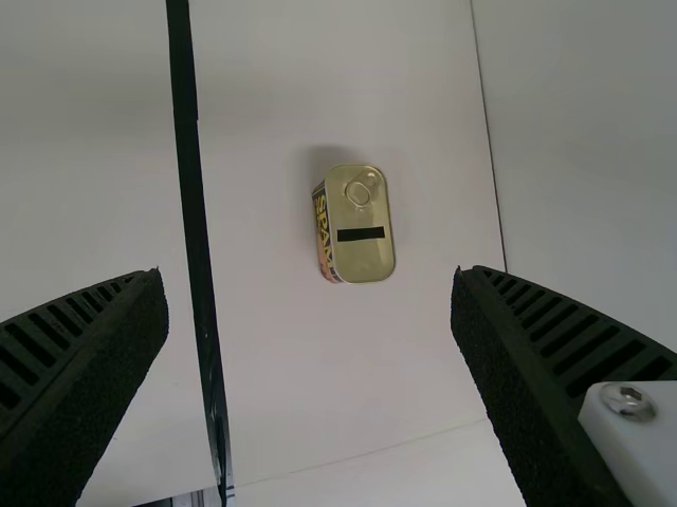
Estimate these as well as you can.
From where this photo was taken, how far away is the point at (224, 163)?
36.0 cm.
The point at (15, 206) to the point at (232, 180), how far?
16.1 cm.
How far back from the lens is the point at (232, 180)?
36.1 cm.
What's the length of the vector from the point at (187, 192) to the point at (224, 163)?
4.1 cm.
